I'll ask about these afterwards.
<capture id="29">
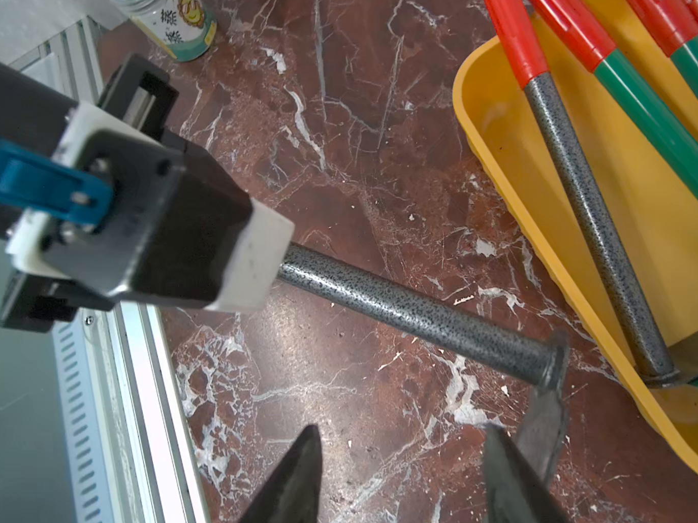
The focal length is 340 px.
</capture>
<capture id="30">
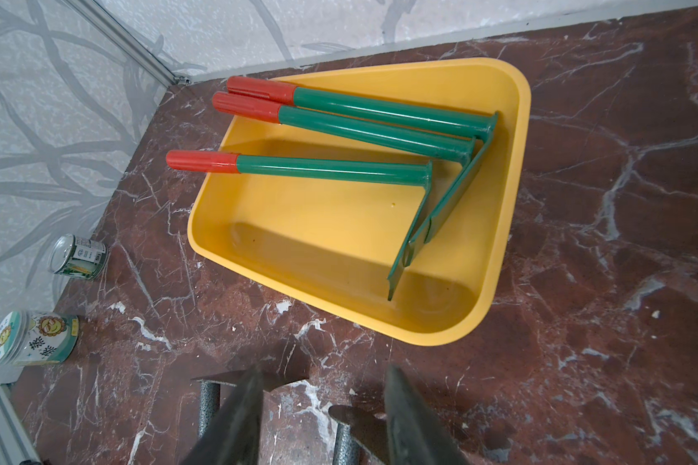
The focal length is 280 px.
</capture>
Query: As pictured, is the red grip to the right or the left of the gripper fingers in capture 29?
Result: Right
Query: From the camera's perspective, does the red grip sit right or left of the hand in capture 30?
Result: Left
